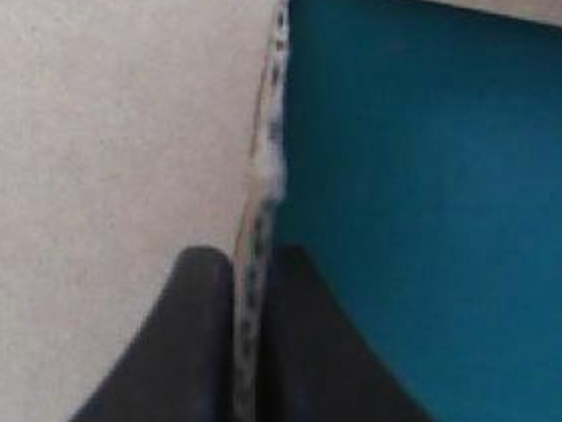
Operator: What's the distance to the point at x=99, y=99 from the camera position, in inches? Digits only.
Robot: 7.1
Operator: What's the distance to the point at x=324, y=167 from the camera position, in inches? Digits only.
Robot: 6.9
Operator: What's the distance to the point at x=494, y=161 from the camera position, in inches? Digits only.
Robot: 6.6
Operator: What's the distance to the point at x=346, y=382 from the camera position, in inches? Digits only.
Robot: 3.6
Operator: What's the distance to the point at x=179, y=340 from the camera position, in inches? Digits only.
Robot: 3.8
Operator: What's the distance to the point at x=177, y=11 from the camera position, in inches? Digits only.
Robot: 6.6
